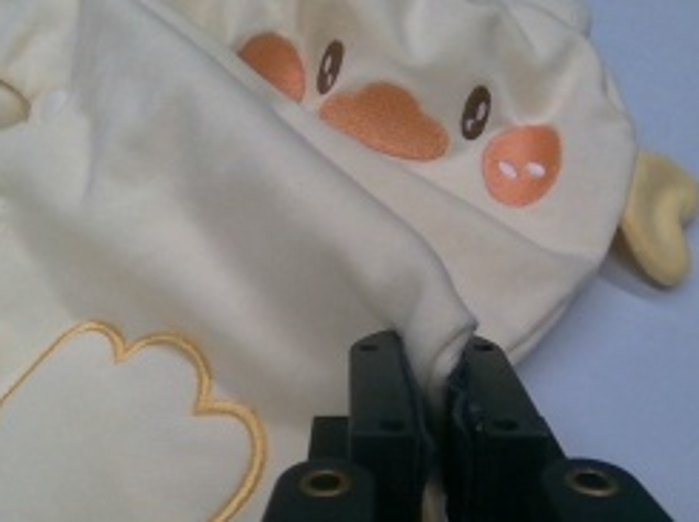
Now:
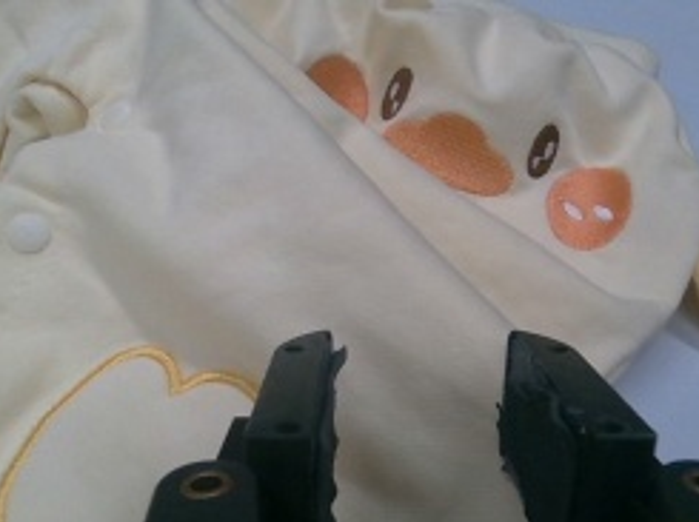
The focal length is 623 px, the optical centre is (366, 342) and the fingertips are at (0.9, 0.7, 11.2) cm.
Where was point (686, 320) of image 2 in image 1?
[617, 265]
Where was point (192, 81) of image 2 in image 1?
[122, 64]
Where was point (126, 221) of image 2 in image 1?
[68, 210]
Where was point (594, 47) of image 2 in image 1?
[520, 6]
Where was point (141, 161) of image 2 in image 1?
[72, 147]
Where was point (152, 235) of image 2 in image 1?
[93, 222]
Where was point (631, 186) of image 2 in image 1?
[561, 141]
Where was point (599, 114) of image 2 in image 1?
[528, 73]
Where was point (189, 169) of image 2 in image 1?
[125, 154]
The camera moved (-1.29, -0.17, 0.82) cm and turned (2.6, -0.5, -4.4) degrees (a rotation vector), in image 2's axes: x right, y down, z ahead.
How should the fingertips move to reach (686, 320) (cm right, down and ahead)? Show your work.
In image 1: (617, 265)
Lens distortion: small
Corrected for the turn = (617, 265) rotated by (-2.6, 0.5, 4.4) degrees = (626, 313)
Parallax in x = 626 - 686 = -60 px
Pixels from centre = 626 - 366 = 260 px
Depth = (focal length * move right - pixels from centre * move ahead) / parallax = (623 * (-1.29) - 260 * 0.82) / (-60) = (-803.67 - 213.2) / (-60) = -1016.87 / (-60) = 16.9 cm
Right of the camera = (x - centre x) * depth / focal length = (686 - 366) * 16.9 / 623 = 8.7 cm
Down from the camera = (y - centre y) * depth / focal length = (320 - 342) * 16.9 / 623 = -0.6 cm
From the fingertips = (right, down, depth) - fingertips = (8.7, -0.6, 16.9) - (0.9, 0.7, 11.2) = (7.8, -1.3, 5.7) cm
Between the fingers? no
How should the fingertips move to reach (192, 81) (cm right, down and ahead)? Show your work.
In image 1: (122, 64)
Lens distortion: small
Corrected for the turn = (122, 64) rotated by (-2.6, 0.5, 4.4) degrees = (153, 81)
Parallax in x = 153 - 192 = -39 px
Pixels from centre = 153 - 366 = -213 px
Depth = (focal length * move right - pixels from centre * move ahead) / parallax = (623 * (-1.29) - (-213) * 0.82) / (-39) = (-803.67 - (-174.66)) / (-39) = -629.01 / (-39) = 16.1 cm
Right of the camera = (x - centre x) * depth / focal length = (192 - 366) * 16.1 / 623 = -4.5 cm
Down from the camera = (y - centre y) * depth / focal length = (81 - 342) * 16.1 / 623 = -6.7 cm
From the fingertips = (right, down, depth) - fingertips = (-4.5, -6.7, 16.1) - (0.9, 0.7, 11.2) = (-5.4, -7.4, 4.9) cm
Between the fingers? no
